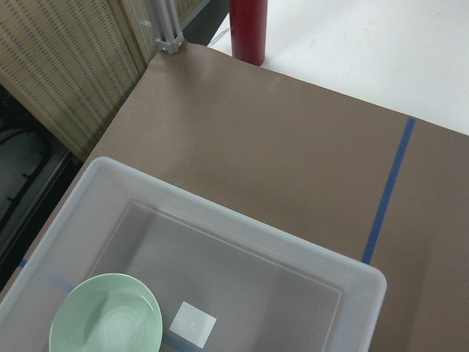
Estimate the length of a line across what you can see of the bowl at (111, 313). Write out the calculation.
True size: about 12.4 cm
Opposite edges: (56, 312), (160, 312)
Size in pixels = 160 - 56 = 104 px
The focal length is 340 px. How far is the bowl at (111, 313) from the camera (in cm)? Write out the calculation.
Depth = focal length * true size / size in pixels = 340 * 12.4 / 104 = 40.5 cm
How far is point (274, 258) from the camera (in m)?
0.42
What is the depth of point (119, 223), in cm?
45.4
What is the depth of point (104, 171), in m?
0.39
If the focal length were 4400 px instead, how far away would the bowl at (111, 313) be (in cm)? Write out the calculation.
Depth = focal length * true size / size in pixels = 4400 * 12.4 / 104 = 524.6 cm
